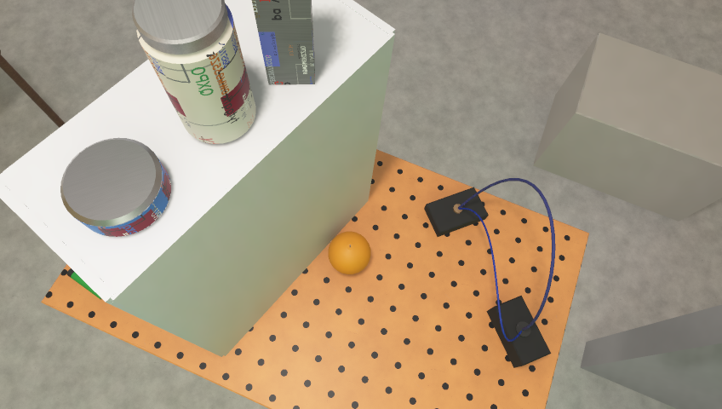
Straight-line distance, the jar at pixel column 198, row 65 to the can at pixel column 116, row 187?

13.6 centimeters.

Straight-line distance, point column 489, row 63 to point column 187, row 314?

193.5 centimeters.

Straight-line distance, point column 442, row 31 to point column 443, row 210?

153.2 centimeters.

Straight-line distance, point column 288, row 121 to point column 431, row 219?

51.9 centimeters.

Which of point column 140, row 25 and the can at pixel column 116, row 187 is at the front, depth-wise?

Point column 140, row 25.

